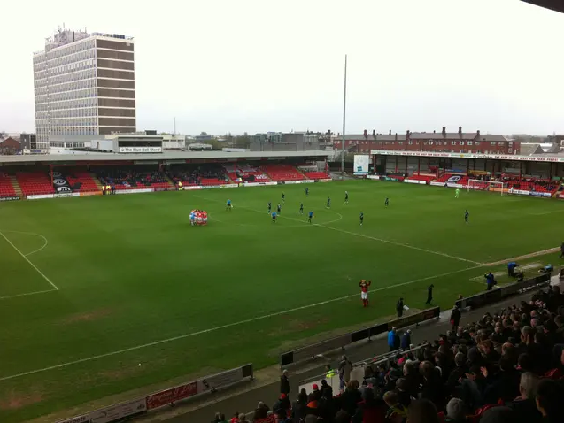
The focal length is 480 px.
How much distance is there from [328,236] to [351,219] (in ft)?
30.8

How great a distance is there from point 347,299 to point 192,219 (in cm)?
2342

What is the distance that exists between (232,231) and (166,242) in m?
6.46

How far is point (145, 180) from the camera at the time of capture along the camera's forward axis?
75793mm

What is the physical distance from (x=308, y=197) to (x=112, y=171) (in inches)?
1299

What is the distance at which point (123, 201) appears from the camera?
202ft

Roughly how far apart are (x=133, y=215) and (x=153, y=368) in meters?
35.2

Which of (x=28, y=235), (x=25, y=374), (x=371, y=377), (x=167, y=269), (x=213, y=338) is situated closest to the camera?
(x=371, y=377)

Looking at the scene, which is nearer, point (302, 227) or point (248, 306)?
point (248, 306)

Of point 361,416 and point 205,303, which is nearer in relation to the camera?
point 361,416

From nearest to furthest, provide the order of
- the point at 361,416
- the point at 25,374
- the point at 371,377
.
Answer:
the point at 361,416 → the point at 371,377 → the point at 25,374

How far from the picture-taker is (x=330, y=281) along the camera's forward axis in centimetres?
2680

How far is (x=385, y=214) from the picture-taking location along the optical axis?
167ft

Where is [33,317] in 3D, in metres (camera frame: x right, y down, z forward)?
(-11.03, 4.69, 21.49)

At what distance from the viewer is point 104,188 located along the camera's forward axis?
6916cm

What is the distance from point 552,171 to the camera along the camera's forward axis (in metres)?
72.8

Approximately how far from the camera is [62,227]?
140 feet

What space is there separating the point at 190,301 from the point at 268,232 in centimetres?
1815

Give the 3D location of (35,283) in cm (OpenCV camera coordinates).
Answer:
(-1340, 393, 2639)

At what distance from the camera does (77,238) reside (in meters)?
38.3

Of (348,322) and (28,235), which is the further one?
(28,235)

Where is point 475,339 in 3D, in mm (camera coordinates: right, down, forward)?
(4576, 3020, 11449)

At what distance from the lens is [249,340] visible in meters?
19.2
